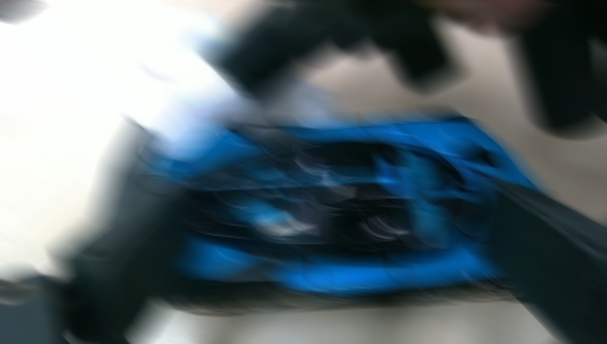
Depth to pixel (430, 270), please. 3.6 in
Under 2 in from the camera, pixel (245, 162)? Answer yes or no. no
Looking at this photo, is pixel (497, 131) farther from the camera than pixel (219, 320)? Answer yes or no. yes
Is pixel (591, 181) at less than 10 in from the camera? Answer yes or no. yes
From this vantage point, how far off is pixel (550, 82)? 4.0 in
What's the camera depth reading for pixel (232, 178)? 3.8 in
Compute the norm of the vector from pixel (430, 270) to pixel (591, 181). 4.1 in
